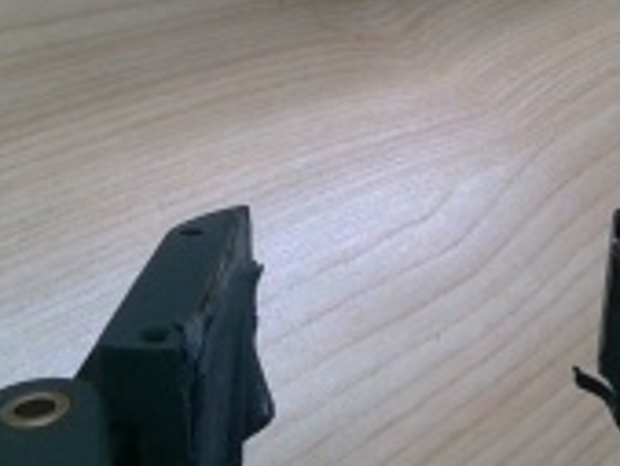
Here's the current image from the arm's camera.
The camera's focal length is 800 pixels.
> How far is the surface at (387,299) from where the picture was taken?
0.189 m
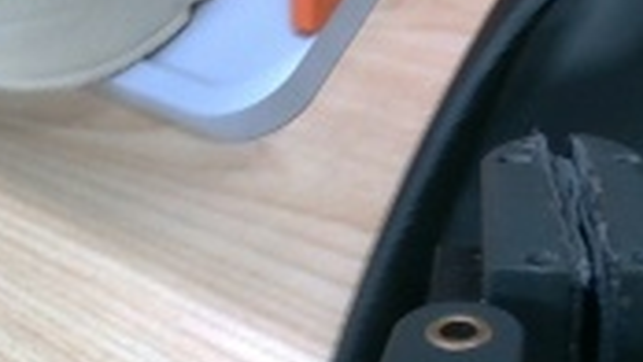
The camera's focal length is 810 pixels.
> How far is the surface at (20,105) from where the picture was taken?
0.261 m
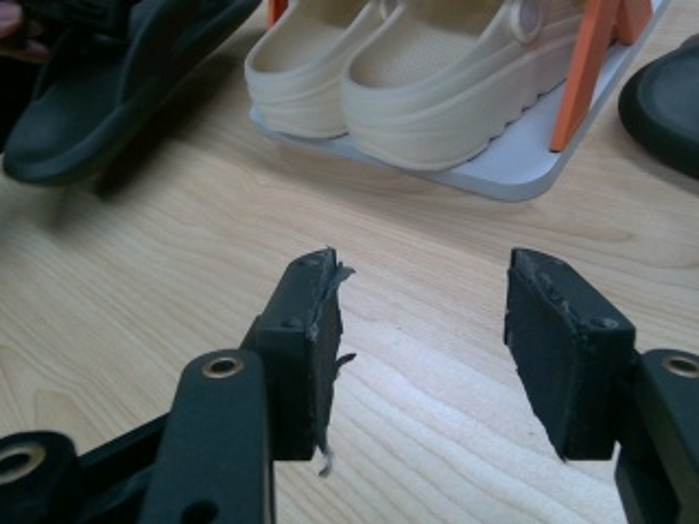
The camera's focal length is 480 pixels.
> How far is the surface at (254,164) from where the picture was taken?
0.349 m
